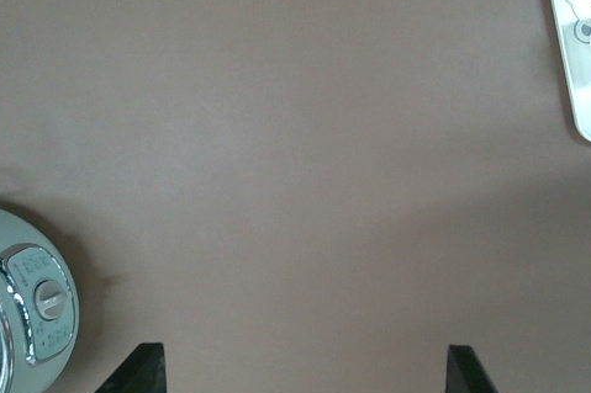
Operator: Is the gap between the fingertips and the silver rice cooker at (6, 292) smaller than 0.2 m?
A: Yes
B: No
Robot: B
